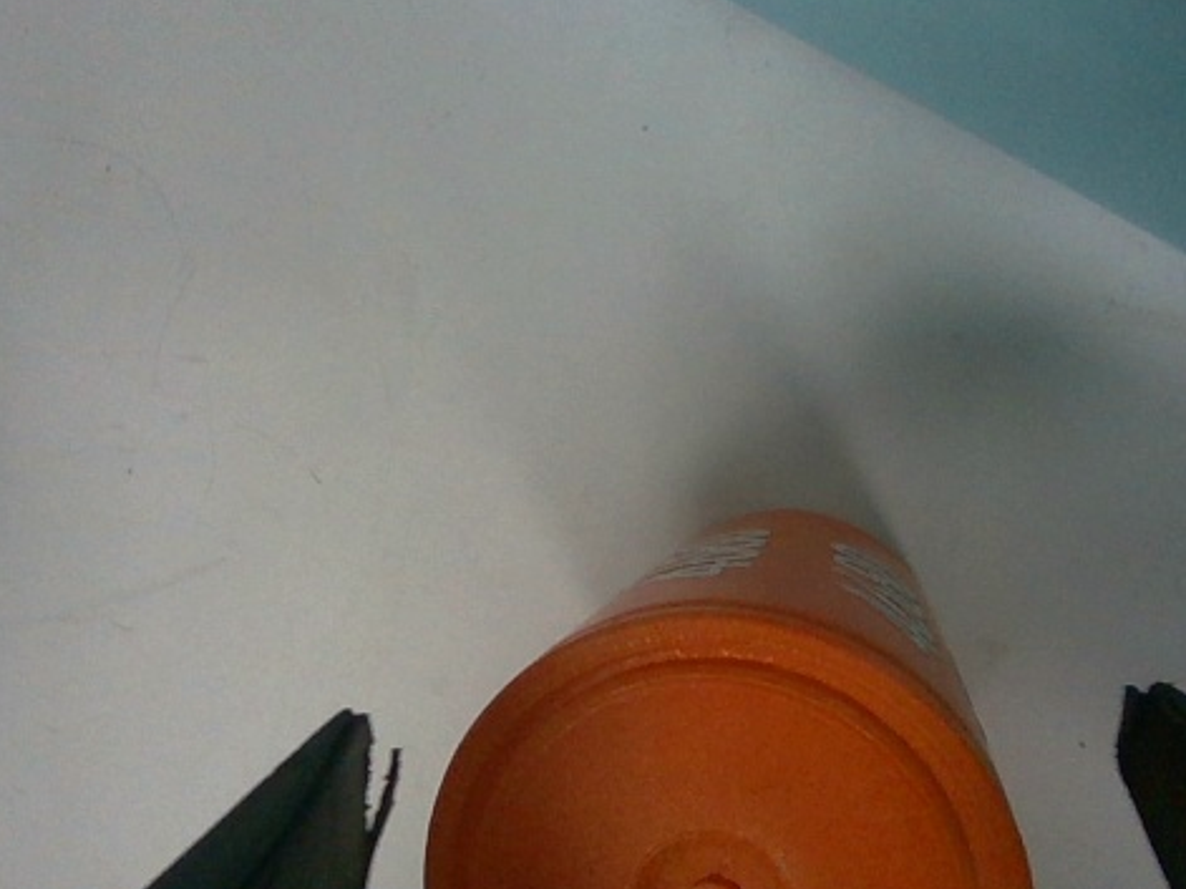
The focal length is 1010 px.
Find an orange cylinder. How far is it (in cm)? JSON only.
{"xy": [728, 860], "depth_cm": 7.4}
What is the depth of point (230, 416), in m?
0.169
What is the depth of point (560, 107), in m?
0.155
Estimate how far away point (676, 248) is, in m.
0.154
